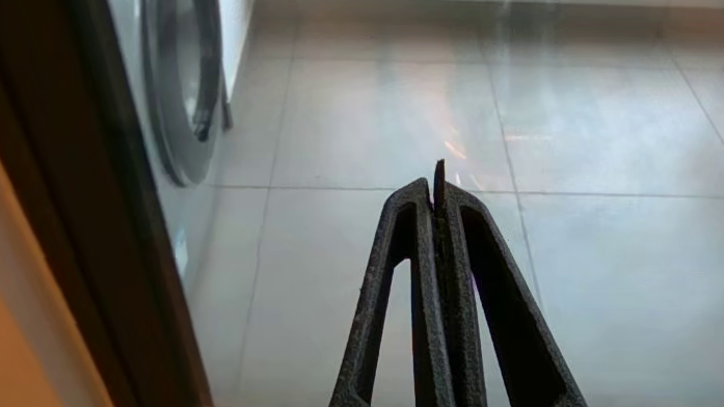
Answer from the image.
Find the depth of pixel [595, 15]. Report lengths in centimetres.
63.3 centimetres

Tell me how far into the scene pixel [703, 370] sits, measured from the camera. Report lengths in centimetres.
94.4 centimetres

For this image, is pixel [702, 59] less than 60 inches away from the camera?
yes

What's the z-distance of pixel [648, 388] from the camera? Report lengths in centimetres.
98.4 centimetres

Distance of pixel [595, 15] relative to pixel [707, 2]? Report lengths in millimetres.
98 millimetres

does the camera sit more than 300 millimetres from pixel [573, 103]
yes

